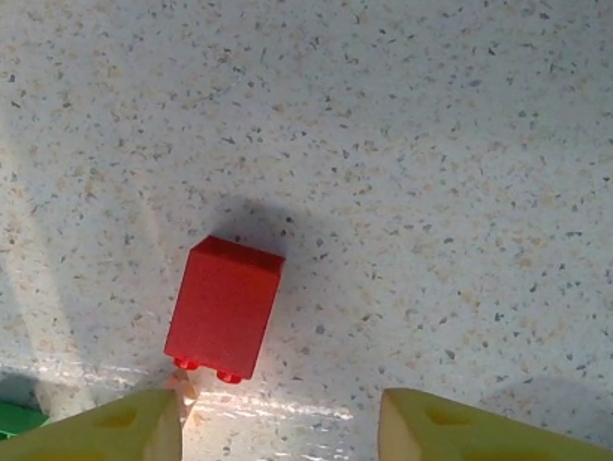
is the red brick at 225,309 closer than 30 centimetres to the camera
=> Yes
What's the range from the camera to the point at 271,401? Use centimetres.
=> About 23.4 centimetres.
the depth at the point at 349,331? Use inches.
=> Estimated at 9.0 inches.
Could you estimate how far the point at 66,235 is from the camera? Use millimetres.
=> That's 227 millimetres.
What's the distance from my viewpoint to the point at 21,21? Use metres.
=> About 0.217 metres from the camera.
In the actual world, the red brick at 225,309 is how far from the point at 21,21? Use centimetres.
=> My estimate is 13.7 centimetres.
